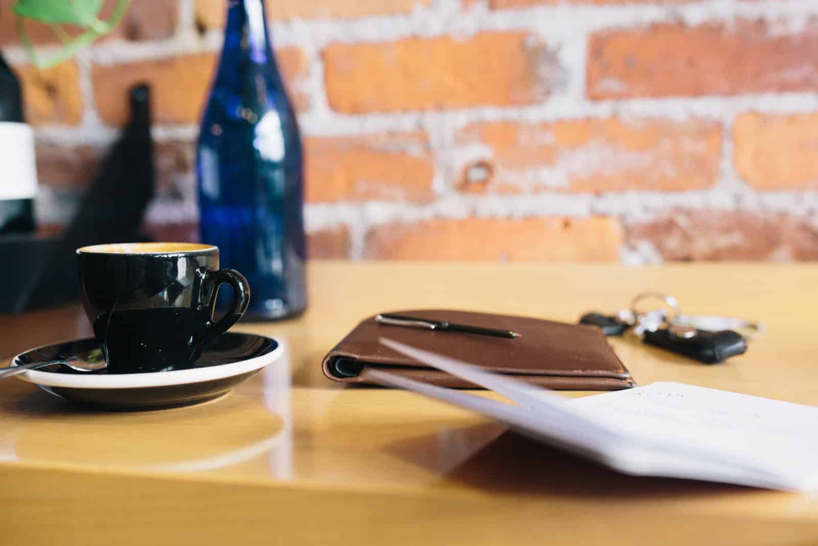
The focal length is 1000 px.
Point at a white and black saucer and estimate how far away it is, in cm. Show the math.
Location: (152, 386)
Endpoints: (22, 379), (282, 352)
Apparent span = √((282 − 22)² + (379 − 352)²) = 261 px
Physical span ≈ 12.9 cm
Depth = focal length × physical span / apparent span = 1000 × 12.9 / 261 = 49.4 cm
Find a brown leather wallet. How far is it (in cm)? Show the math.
Location: (504, 356)
Endpoints: (335, 346), (627, 368)
Apparent span = √((627 − 335)² + (368 − 346)²) = 293 px
Physical span ≈ 16.2 cm
Depth = focal length × physical span / apparent span = 1000 × 16.2 / 293 = 55.3 cm
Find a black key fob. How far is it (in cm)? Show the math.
Location: (698, 343)
Endpoints: (643, 337), (746, 348)
Apparent span = √((746 − 643)² + (348 − 337)²) = 104 px
Physical span ≈ 6.4 cm
Depth = focal length × physical span / apparent span = 1000 × 6.4 / 104 = 61.5 cm
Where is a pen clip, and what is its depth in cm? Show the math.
Location: (406, 322)
Endpoints: (375, 319), (437, 326)
Apparent span = √((437 − 375)² + (326 − 319)²) = 62 px
Physical span ≈ 3.8 cm
Depth = focal length × physical span / apparent span = 1000 × 3.8 / 62 = 61.3 cm
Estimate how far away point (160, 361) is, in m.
0.522
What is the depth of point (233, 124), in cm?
75.0
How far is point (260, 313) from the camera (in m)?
0.755
